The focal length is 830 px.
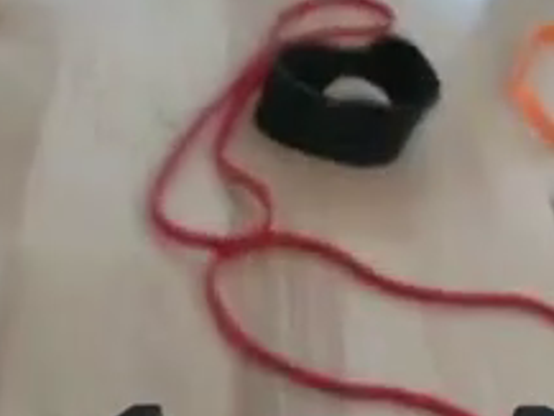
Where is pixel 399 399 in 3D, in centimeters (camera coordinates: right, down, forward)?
(2.6, 4.1, 17.2)

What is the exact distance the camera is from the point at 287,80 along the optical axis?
0.220m

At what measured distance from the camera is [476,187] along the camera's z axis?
0.771 ft

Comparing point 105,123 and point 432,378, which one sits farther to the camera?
point 105,123

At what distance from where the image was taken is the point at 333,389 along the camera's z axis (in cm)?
17.0

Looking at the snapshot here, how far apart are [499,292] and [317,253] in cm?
4.7

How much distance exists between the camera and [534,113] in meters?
0.270

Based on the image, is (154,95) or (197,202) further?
(154,95)

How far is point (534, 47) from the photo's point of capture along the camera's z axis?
305mm

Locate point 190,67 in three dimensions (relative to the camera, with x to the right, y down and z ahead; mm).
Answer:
(-25, -40, 242)

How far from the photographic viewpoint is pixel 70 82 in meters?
0.223

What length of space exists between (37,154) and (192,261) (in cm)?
4.8

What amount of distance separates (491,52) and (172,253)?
6.27 inches

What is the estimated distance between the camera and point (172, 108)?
8.89 inches

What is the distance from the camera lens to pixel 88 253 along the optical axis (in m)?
0.180

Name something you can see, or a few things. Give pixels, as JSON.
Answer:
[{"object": "red rubber band", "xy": [312, 243]}]

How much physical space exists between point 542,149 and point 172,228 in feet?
0.420

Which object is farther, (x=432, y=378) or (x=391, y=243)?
(x=391, y=243)
